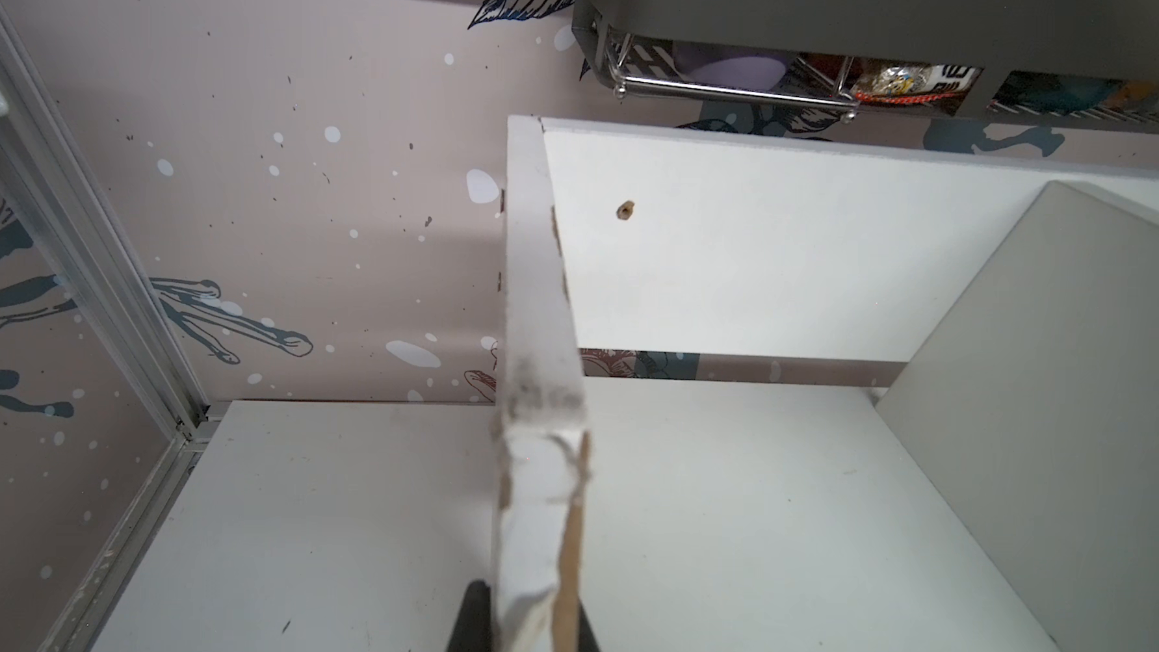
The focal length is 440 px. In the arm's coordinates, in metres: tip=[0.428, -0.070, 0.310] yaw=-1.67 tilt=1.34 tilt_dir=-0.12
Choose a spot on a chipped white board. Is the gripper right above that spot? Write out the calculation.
Chipped white board: at (784, 246)
Going straight down, the gripper lands at: (528, 603)
Gap right in the picture ≈ 0.088 m
Gap up in the picture ≈ 0.102 m
Picture right, in the arm's axes = (cos(yaw), sin(yaw)) = (cos(-1.67), sin(-1.67)) = (-0.099, -0.995)
Picture up, in the arm's axes = (-sin(yaw), cos(yaw)) = (0.995, -0.099)
Move = gap right * picture right + gap up * picture up = 0.088 * (-0.099, -0.995) + 0.102 * (0.995, -0.099) = (0.093, -0.098) m
New position = tip + move = (0.428, -0.070) + (0.093, -0.098) = (0.521, -0.168) m
Length of the move = sqrt(0.093^2 + (-0.098)^2) = 0.135 m
Lined up (within 0.02 m)? 0.135 >= 0.02, so no
